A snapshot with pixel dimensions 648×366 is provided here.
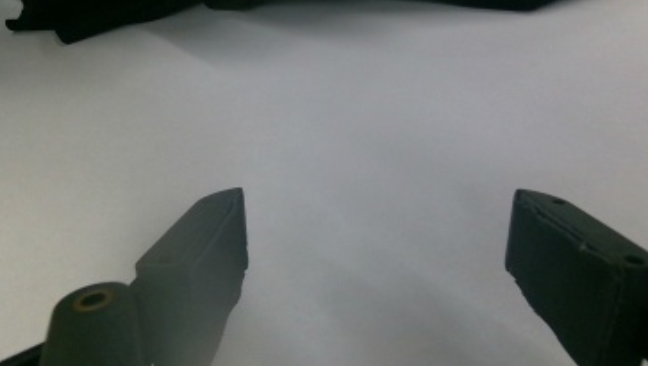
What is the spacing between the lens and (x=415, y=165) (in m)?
0.165

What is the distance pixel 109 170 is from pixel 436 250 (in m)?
0.141

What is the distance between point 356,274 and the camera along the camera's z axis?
0.450 ft

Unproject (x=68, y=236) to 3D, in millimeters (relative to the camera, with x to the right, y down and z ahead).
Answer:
(-98, 21, 153)

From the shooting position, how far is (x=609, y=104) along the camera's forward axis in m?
0.181

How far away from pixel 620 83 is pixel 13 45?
0.331m

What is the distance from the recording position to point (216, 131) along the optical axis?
0.598ft

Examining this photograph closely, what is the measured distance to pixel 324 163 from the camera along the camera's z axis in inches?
6.60

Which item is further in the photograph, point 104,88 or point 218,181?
point 104,88

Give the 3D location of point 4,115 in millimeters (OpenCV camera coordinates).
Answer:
(-155, -33, 195)

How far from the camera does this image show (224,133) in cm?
18.1

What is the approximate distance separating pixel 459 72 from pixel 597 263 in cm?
15.5

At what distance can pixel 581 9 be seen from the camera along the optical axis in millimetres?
230

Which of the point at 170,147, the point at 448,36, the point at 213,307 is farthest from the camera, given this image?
the point at 448,36

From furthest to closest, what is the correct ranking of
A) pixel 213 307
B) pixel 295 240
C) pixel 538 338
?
pixel 295 240
pixel 538 338
pixel 213 307

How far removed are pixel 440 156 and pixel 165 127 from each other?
12.7 centimetres

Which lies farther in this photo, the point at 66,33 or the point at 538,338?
the point at 66,33

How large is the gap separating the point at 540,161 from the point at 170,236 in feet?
0.496

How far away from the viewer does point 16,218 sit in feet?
0.523

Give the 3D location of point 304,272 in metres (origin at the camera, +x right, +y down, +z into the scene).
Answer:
(-0.007, 0.032, 0.139)

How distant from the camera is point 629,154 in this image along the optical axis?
16.3 cm

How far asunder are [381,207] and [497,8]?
0.546ft

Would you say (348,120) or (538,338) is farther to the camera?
(348,120)
